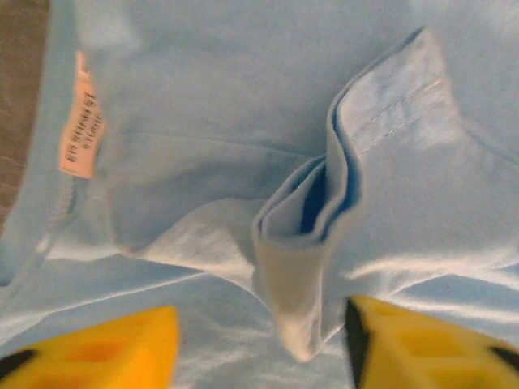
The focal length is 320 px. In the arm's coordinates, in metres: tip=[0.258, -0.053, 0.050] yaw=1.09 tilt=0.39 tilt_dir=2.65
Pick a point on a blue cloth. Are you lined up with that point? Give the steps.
Blue cloth: at (249, 194)
Spot straight below the gripper: (260, 292)
Gap right in the picture ≈ -0.003 m
Gap up in the picture ≈ 0.034 m
Picture right, in the arm's axes = (cos(yaw), sin(yaw)) = (cos(1.09), sin(1.09)) = (0.462, 0.887)
Picture up, in the arm's axes = (-sin(yaw), cos(yaw)) = (-0.887, 0.462)
Move = gap right × picture right + gap up × picture up = -0.003 × (0.462, 0.887) + 0.034 × (-0.887, 0.462) = (-0.032, 0.013) m
Goal = tip + move = (0.258, -0.053) + (-0.032, 0.013) = (0.226, -0.040) m
Length of the move = √((-0.032)² + 0.013²) = 0.035 m
Lined up (within 0.02 m)? 0.035 ≥ 0.02, so no
